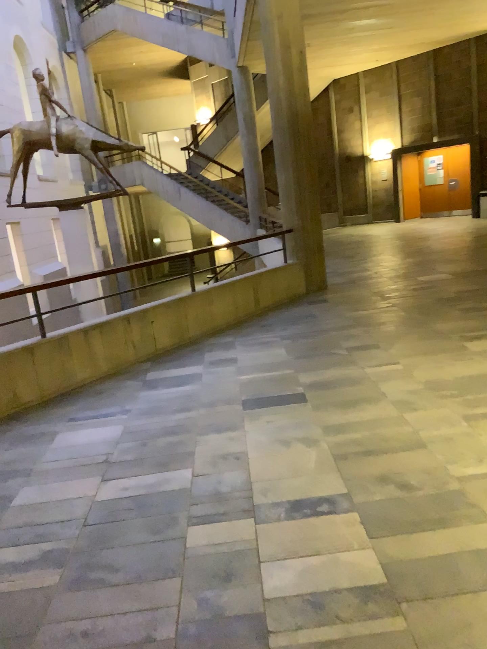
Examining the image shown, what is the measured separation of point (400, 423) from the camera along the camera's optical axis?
3.14 meters

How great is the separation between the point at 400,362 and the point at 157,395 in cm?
189

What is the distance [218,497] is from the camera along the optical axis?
103 inches

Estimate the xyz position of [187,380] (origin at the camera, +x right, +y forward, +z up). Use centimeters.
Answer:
(-45, 441, -51)

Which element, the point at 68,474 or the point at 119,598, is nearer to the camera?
the point at 119,598

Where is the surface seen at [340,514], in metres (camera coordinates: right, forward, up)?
(0.42, 2.35, -0.86)

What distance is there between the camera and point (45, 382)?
439 centimetres

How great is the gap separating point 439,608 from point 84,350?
3.60 m

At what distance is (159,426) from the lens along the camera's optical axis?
3537mm

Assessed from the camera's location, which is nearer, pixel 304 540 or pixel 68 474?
pixel 304 540

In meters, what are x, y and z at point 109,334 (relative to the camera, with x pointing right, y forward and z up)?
(-1.20, 4.88, -0.16)

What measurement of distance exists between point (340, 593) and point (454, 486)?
0.85 meters

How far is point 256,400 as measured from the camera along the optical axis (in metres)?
3.78

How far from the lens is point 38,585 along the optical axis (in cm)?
213

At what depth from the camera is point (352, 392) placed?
3.69 m

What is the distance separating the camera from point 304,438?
310 centimetres

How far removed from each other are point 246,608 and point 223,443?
51.8 inches

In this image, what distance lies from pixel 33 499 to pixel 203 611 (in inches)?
51.7

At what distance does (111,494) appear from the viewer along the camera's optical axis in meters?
2.76

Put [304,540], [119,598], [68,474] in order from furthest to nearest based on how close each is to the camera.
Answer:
[68,474]
[304,540]
[119,598]

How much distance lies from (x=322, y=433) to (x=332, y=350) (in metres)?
1.66

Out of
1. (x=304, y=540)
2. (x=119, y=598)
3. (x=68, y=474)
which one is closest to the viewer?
(x=119, y=598)
